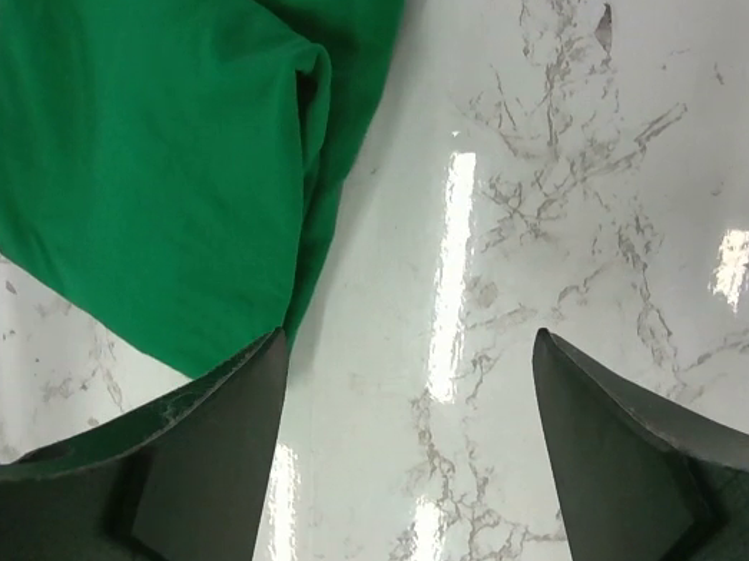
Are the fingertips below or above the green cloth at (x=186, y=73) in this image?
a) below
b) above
a) below
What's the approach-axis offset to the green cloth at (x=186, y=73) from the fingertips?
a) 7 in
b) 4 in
b) 4 in
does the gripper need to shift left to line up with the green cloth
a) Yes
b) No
a) Yes
